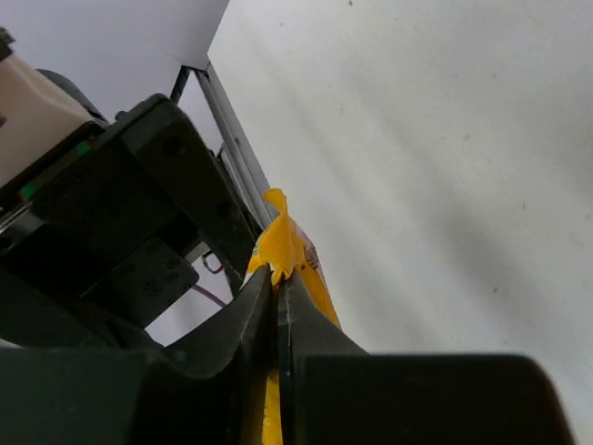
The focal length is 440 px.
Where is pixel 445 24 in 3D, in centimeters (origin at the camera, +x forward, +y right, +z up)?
(33.2, 11.4, 15.1)

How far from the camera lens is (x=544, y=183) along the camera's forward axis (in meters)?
0.267

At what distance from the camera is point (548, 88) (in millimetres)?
268

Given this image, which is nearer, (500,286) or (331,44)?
(500,286)

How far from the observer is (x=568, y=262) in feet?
0.831

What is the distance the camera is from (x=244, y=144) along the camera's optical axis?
0.576 meters

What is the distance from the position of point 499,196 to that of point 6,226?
0.904 ft

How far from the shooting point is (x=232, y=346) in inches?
3.11

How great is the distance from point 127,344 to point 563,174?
256 millimetres

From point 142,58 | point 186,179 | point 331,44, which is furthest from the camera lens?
point 142,58

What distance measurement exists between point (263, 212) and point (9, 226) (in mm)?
388

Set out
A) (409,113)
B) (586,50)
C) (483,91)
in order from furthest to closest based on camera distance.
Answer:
(409,113), (483,91), (586,50)

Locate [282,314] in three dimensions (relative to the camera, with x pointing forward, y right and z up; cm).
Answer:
(9.8, -0.3, -2.1)

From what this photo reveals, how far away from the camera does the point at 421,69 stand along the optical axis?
13.68 inches

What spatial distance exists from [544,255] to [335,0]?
1.051 ft

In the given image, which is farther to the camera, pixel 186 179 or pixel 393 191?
pixel 393 191

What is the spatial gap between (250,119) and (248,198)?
10.2 cm

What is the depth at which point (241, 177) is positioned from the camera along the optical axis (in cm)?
57.9

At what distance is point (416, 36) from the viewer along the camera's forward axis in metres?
0.353

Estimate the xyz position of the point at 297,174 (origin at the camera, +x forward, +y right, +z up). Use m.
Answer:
(0.473, 0.001, 0.052)

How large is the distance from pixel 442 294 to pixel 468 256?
35mm

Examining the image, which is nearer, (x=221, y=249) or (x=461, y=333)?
(x=221, y=249)

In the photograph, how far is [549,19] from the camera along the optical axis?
27.0 cm
